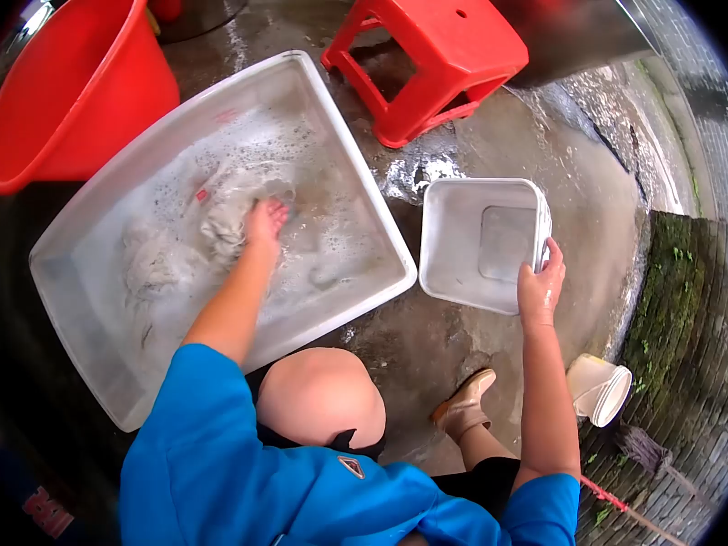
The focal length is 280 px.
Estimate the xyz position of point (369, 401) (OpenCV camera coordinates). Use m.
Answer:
(0.007, 0.149, 0.301)

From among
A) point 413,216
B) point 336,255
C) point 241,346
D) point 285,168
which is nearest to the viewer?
point 241,346

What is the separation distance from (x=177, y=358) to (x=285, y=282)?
0.903ft

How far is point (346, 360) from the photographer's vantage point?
0.324 metres

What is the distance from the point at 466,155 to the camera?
0.635 metres

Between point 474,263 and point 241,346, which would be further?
point 474,263

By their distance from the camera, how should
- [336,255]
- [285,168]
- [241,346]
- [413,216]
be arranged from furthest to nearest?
1. [413,216]
2. [336,255]
3. [285,168]
4. [241,346]

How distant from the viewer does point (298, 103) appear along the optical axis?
0.452 meters

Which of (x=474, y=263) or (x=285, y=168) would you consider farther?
(x=474, y=263)

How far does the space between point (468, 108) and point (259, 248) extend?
533 millimetres

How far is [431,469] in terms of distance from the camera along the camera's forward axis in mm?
846

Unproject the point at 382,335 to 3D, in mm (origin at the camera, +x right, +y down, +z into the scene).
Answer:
(43, 148, 651)

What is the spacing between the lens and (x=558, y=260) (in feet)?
1.143

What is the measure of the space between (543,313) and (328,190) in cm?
41.5

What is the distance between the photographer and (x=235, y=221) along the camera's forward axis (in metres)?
0.458

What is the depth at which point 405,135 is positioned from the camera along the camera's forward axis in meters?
0.537

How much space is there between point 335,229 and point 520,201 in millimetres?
440

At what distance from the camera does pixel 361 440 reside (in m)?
0.283

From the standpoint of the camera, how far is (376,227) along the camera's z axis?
17.87 inches

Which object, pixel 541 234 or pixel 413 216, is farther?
pixel 413 216

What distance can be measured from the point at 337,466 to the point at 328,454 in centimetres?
1.8

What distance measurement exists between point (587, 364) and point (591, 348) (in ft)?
0.357

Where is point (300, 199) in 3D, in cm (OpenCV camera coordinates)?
(-11.9, -14.0, 51.1)
